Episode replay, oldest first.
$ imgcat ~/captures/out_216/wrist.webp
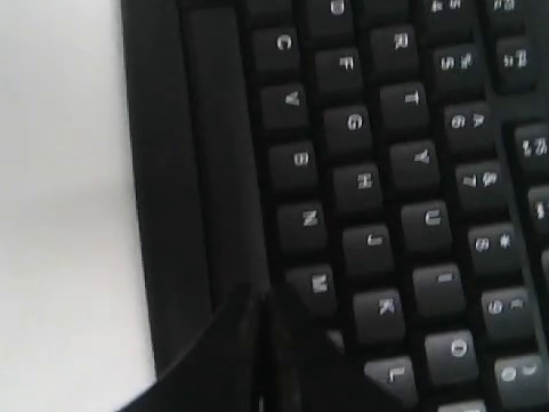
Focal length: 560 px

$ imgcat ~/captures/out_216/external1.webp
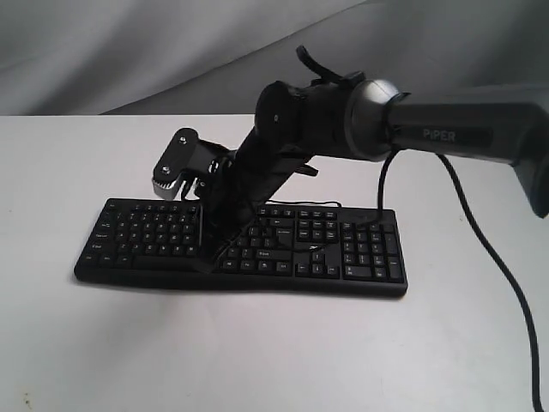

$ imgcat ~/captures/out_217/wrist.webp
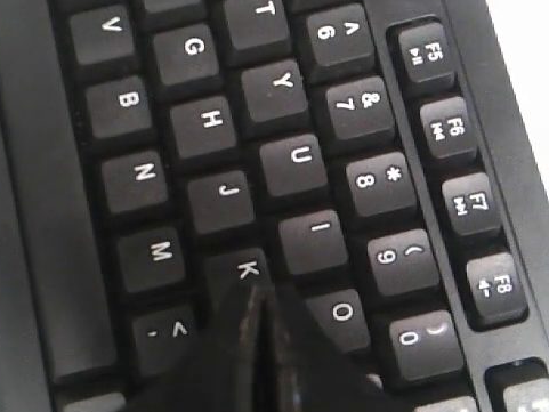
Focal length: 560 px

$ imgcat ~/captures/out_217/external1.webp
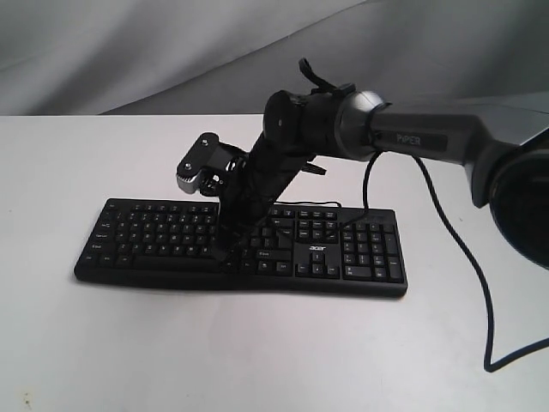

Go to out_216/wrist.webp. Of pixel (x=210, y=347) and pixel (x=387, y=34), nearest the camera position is pixel (x=210, y=347).
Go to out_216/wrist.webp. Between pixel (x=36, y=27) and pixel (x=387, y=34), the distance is 11.8 centimeters.
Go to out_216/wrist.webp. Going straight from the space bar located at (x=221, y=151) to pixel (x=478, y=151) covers 8.1 centimeters.
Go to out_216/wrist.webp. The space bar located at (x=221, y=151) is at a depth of 17.4 centimeters.
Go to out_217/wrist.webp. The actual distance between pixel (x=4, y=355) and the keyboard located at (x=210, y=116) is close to 7.4 centimeters.
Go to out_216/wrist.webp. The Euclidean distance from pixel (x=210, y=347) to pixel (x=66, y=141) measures 12.3 centimeters.
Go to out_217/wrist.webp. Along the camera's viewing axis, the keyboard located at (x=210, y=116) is 13.5 centimeters out.
